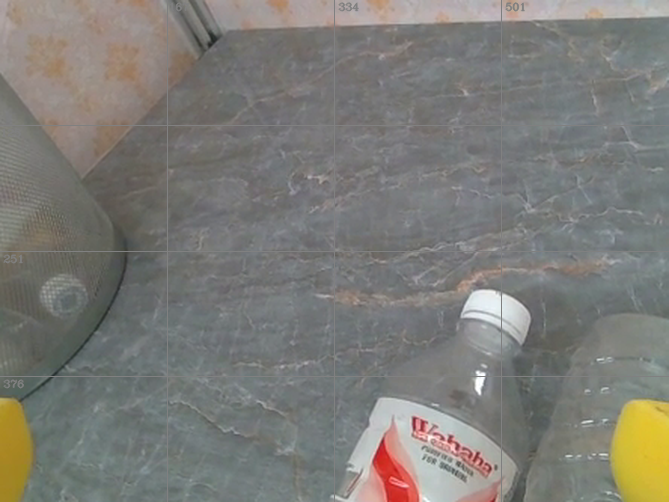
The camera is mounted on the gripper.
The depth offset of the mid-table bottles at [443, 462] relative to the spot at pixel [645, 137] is -145 millimeters.
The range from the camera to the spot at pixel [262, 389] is 364 millimeters.
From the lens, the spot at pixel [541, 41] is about 483 millimeters away.
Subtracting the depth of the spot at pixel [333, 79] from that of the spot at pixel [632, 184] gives -203 millimeters.
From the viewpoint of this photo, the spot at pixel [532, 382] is 307 millimeters away.
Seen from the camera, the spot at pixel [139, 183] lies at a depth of 571 millimeters.
